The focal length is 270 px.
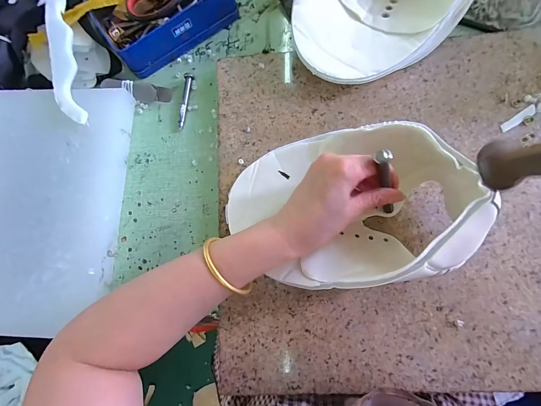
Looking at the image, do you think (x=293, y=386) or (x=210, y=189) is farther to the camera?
(x=210, y=189)

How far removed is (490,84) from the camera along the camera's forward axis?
31.7 centimetres

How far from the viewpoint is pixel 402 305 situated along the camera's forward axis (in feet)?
0.920

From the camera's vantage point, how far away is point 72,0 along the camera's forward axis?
0.367 metres

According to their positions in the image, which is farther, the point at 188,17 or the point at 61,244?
the point at 188,17

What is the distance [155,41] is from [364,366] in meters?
0.448

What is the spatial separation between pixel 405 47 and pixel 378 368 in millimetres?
337

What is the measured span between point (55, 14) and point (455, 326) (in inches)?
23.14

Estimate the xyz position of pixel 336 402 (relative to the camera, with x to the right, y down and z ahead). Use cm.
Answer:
(6.8, 20.5, 28.1)

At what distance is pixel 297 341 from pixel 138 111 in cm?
34.6

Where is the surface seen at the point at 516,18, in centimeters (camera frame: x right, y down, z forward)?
(29.0, -21.7, 32.1)

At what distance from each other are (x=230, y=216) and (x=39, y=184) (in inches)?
9.09

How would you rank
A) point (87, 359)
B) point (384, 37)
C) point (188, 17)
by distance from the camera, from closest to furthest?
point (87, 359) < point (384, 37) < point (188, 17)

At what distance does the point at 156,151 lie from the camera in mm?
358

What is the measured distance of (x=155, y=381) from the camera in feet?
3.114

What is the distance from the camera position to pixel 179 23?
0.350 meters

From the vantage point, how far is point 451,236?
0.200m

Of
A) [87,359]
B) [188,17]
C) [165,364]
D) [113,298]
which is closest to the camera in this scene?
[87,359]

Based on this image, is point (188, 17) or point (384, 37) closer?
point (384, 37)

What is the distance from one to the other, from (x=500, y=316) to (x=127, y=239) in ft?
1.361

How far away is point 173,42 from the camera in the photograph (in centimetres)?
36.1

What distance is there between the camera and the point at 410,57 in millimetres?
299

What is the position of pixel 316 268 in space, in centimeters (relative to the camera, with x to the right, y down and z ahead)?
(4.3, 6.0, 25.2)
